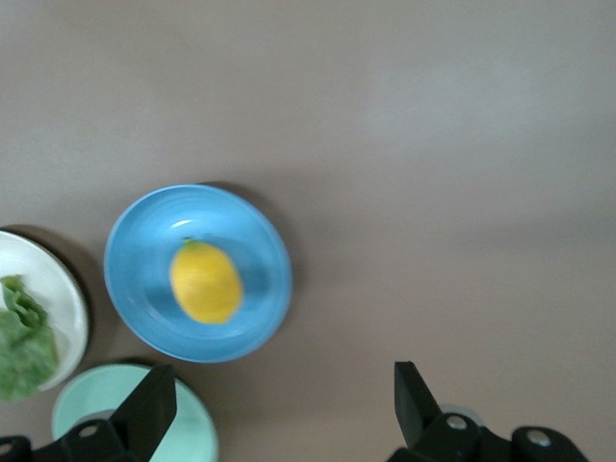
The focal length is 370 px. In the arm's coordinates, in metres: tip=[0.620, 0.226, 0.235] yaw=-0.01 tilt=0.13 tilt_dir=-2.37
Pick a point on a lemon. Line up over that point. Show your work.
Lemon: at (206, 283)
Spot straight below the gripper: (319, 241)
Gap right in the image ≈ -0.103 m
Gap up in the image ≈ -0.026 m
Image right, in the arm's axes = (cos(yaw), sin(yaw)) = (cos(-0.01), sin(-0.01)) = (1.000, -0.010)
Image up, in the arm's axes = (-sin(yaw), cos(yaw)) = (0.010, 1.000)
Move = gap right · image right + gap up · image up = -0.103 · (1.000, -0.010) + (-0.026) · (0.010, 1.000) = (-0.103, -0.025) m
Target = tip + move = (0.620, 0.226) + (-0.103, -0.025) = (0.517, 0.201) m
Length of the move = √((-0.103)² + (-0.025)²) = 0.106 m
Lined up before the move (within 0.02 m)? 0.106 ≥ 0.02, so no
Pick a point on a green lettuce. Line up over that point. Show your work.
Green lettuce: at (29, 358)
Spot straight below the gripper: (319, 241)
Gap right in the image ≈ -0.338 m
Gap up in the image ≈ -0.137 m
Image right, in the arm's axes = (cos(yaw), sin(yaw)) = (cos(-0.01), sin(-0.01)) = (1.000, -0.010)
Image up, in the arm's axes = (-sin(yaw), cos(yaw)) = (0.010, 1.000)
Move = gap right · image right + gap up · image up = -0.338 · (1.000, -0.010) + (-0.137) · (0.010, 1.000) = (-0.339, -0.134) m
Target = tip + move = (0.620, 0.226) + (-0.339, -0.134) = (0.281, 0.092) m
Length of the move = √((-0.339)² + (-0.134)²) = 0.365 m
Lined up before the move (within 0.02 m)? 0.365 ≥ 0.02, so no
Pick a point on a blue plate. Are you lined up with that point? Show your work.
Blue plate: at (150, 231)
Spot straight below the gripper: (319, 241)
Gap right in the image ≈ -0.181 m
Gap up in the image ≈ 0.012 m
Image right, in the arm's axes = (cos(yaw), sin(yaw)) = (cos(-0.01), sin(-0.01)) = (1.000, -0.010)
Image up, in the arm's axes = (-sin(yaw), cos(yaw)) = (0.010, 1.000)
Move = gap right · image right + gap up · image up = -0.181 · (1.000, -0.010) + 0.012 · (0.010, 1.000) = (-0.181, 0.014) m
Target = tip + move = (0.620, 0.226) + (-0.181, 0.014) = (0.439, 0.240) m
Length of the move = √((-0.181)² + 0.014²) = 0.182 m
Lined up (within 0.02 m)? 0.182 ≥ 0.02, so no
